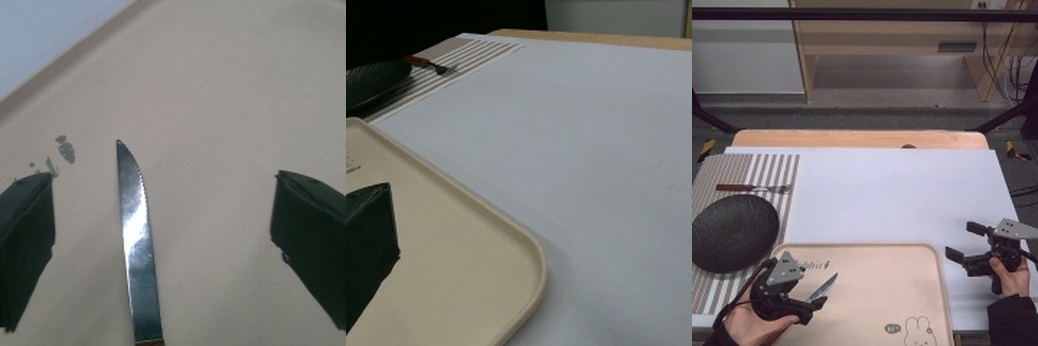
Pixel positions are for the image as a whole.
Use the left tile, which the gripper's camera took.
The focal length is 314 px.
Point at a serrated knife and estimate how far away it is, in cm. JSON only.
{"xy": [136, 238], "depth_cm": 16.5}
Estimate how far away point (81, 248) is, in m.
0.162
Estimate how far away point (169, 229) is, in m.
0.168
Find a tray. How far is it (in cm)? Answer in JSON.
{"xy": [228, 108], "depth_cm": 20.5}
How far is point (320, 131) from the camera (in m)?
0.199
